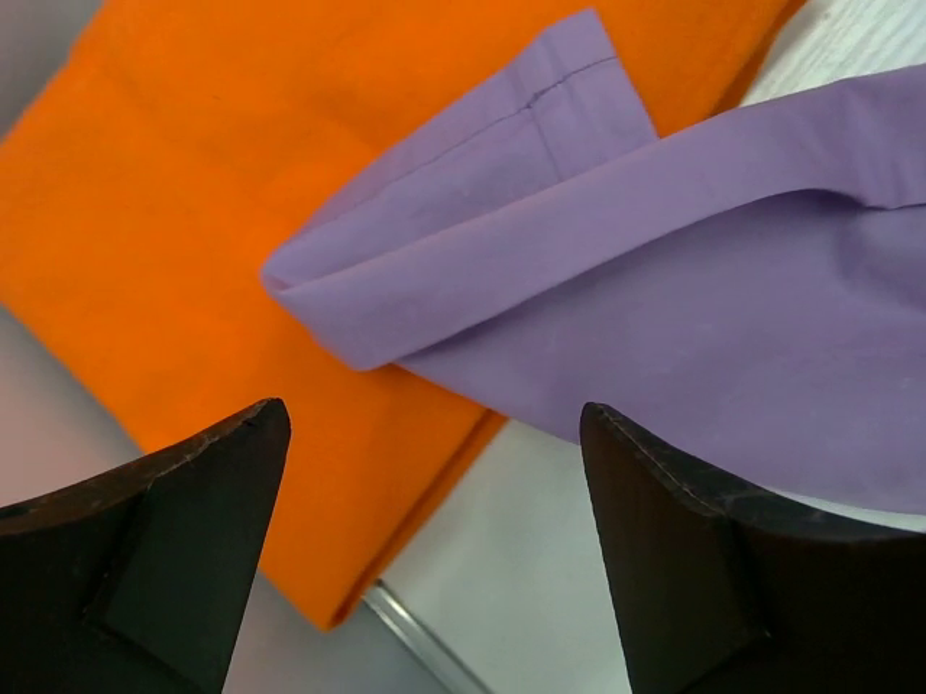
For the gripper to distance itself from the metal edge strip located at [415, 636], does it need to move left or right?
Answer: Right.
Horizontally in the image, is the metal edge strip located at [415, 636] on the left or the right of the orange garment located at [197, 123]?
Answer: Right.
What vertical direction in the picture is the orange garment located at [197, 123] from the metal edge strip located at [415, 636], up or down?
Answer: Up.
